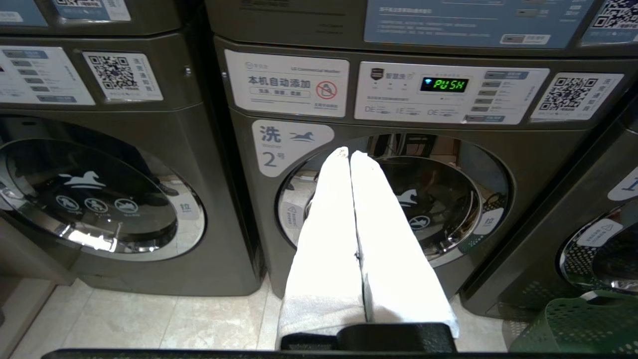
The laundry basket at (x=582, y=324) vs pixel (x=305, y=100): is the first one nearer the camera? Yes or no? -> no
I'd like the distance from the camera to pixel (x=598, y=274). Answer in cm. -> Approximately 86.2 cm.
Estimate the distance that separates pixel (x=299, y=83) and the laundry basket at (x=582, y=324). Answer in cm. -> Somewhere around 118.8 cm.
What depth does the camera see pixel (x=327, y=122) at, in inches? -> Around 22.4 in.
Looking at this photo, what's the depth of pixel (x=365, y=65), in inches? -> 19.0 in, roughly.
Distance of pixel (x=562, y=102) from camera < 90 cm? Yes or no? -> yes
